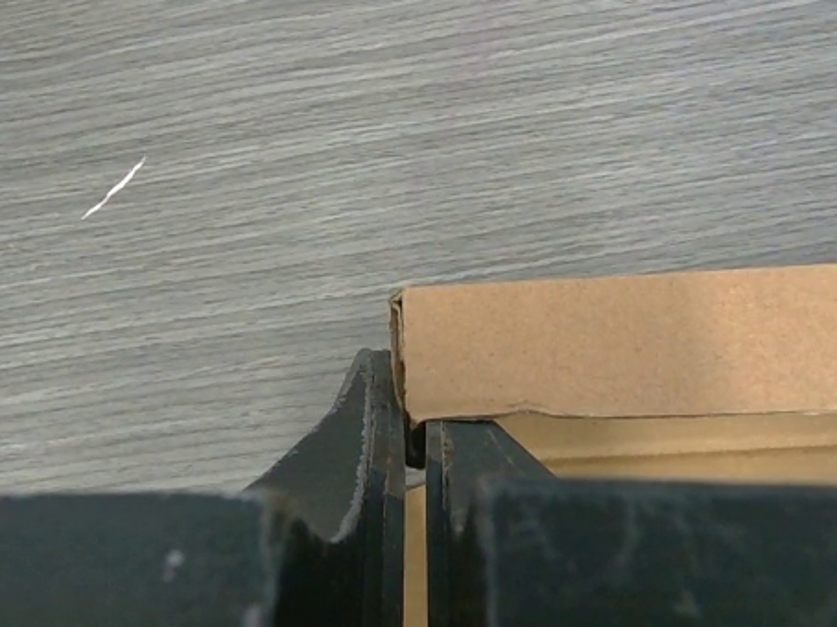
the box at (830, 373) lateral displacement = 6.4cm right.
